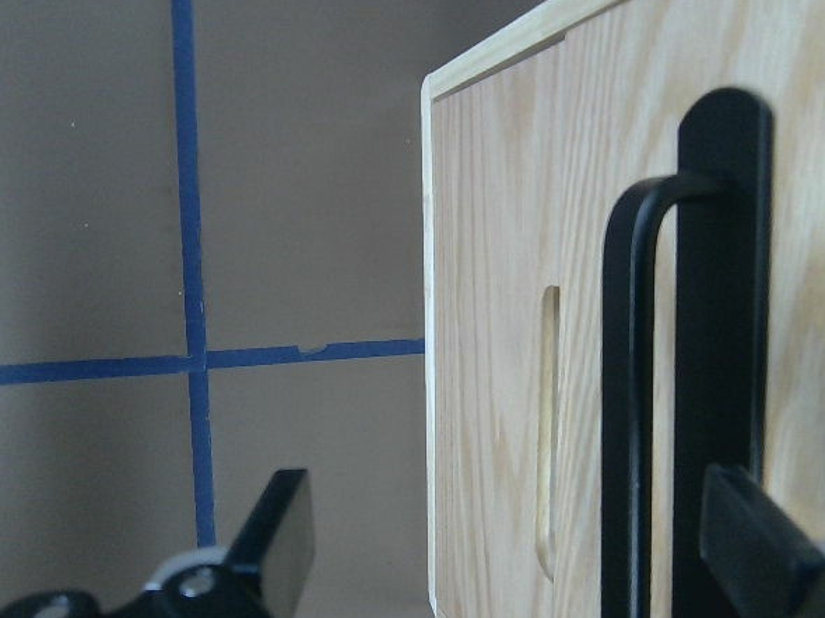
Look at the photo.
How much left-right adjustment before the fingers are lined up with the handle bar at 629,417? No need to be exact.
28 millimeters right
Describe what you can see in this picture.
A pale panel with a black handle and a narrow slot is on the right, beside a plain grey-brown surface marked with crossing blue lines, and parts of a dark gripper show along the bottom edge.
What depth does the camera see the handle bar at 629,417 at? No need to be exact.
About 152 millimeters
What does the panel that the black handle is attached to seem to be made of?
It seems to be made of light-coloured wood.
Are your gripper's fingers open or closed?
Open
